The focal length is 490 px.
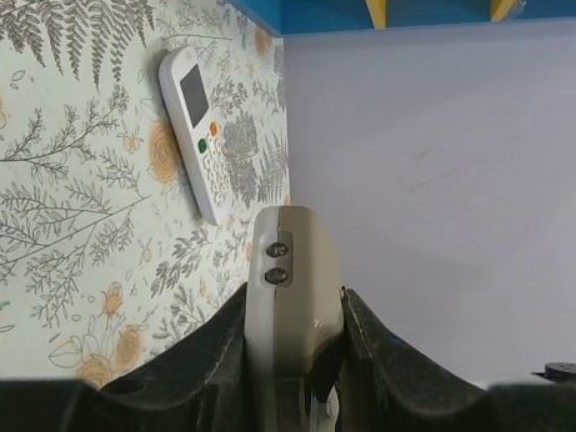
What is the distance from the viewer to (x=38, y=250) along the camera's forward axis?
24.2cm

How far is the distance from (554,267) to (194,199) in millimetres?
573

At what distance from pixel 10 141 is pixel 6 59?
3.7 centimetres

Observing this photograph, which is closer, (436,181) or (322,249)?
(322,249)

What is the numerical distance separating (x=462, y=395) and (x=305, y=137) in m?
0.710

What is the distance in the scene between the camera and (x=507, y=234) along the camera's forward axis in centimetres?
72.2

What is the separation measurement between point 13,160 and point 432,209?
620 mm

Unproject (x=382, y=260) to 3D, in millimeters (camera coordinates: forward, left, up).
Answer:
(780, -153, -72)

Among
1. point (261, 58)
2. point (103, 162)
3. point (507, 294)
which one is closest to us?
point (103, 162)

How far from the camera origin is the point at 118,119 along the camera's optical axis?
0.309 m

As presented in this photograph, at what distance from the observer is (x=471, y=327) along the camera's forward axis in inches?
30.27

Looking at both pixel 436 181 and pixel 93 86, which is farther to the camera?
pixel 436 181

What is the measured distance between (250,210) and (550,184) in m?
0.442

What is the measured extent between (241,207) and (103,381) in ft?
0.884

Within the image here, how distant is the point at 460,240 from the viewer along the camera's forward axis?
29.18 inches

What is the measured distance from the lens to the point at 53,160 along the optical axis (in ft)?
0.830

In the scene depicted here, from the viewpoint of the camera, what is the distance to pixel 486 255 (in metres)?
0.737

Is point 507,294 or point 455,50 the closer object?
point 455,50

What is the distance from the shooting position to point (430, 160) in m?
0.725

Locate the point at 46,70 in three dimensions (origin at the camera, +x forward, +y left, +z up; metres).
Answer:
(0.249, 0.119, 0.072)

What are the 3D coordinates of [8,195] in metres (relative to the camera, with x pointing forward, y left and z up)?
(0.225, 0.126, 0.009)

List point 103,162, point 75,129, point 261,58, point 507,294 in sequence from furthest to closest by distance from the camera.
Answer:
point 507,294
point 261,58
point 103,162
point 75,129

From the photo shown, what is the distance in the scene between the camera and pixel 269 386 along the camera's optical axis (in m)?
0.101
